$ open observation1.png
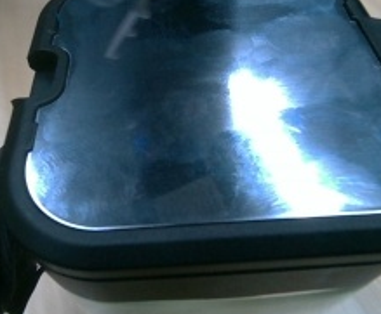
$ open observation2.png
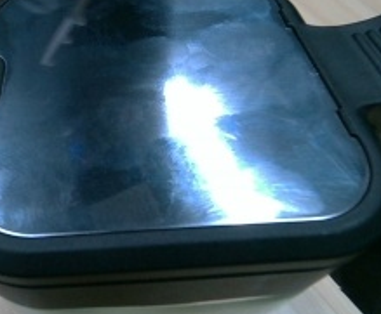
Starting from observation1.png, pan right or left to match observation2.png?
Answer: Right
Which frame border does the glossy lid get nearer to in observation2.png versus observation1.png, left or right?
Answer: Left
